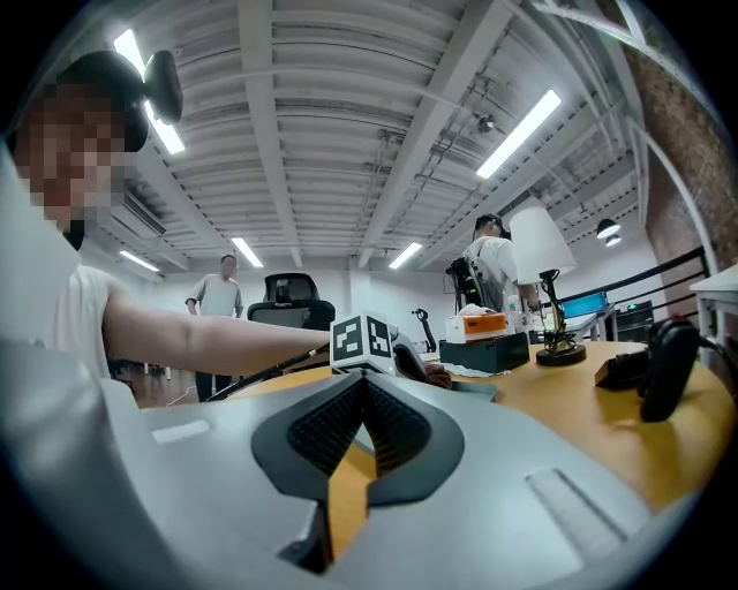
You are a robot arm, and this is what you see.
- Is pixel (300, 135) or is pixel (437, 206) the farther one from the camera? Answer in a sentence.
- The farther one is pixel (437, 206).
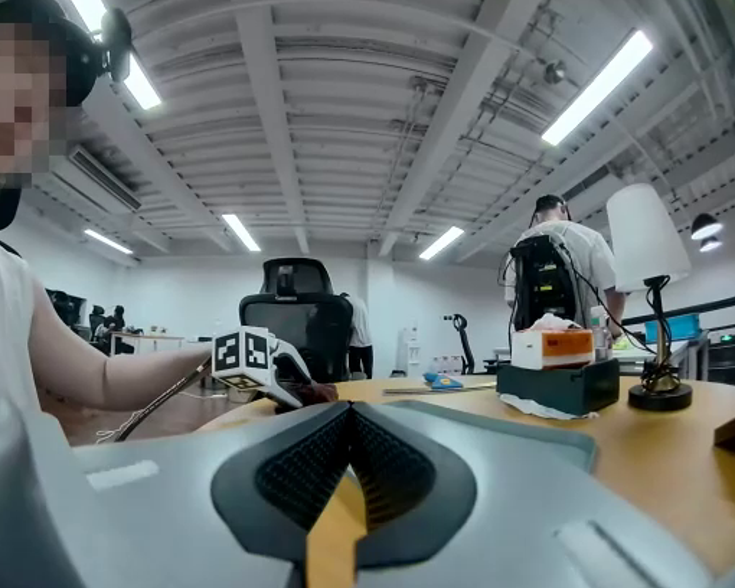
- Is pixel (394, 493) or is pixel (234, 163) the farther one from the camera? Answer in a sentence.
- The farther one is pixel (234, 163).
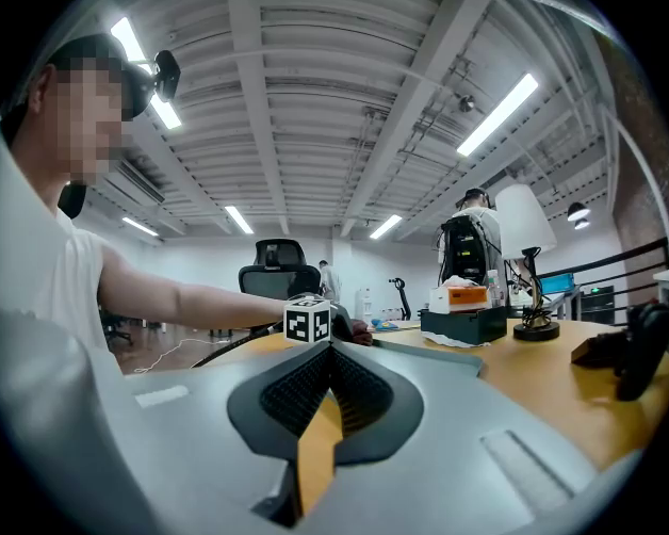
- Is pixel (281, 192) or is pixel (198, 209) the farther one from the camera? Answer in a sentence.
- The farther one is pixel (198, 209).
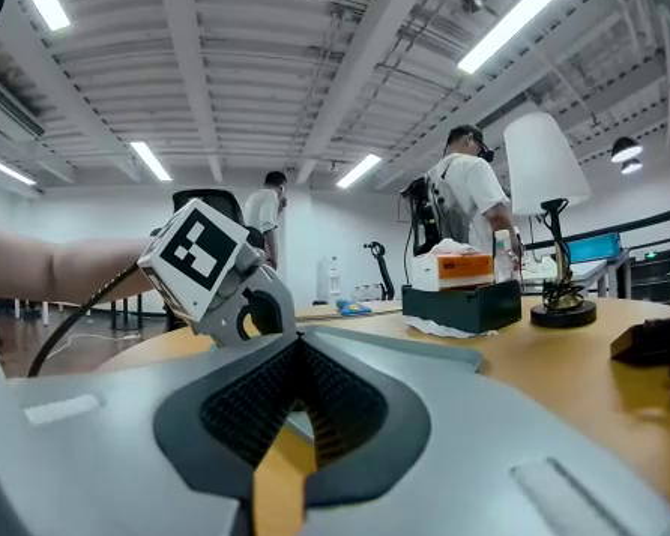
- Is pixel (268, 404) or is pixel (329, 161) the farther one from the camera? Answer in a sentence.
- The farther one is pixel (329, 161).
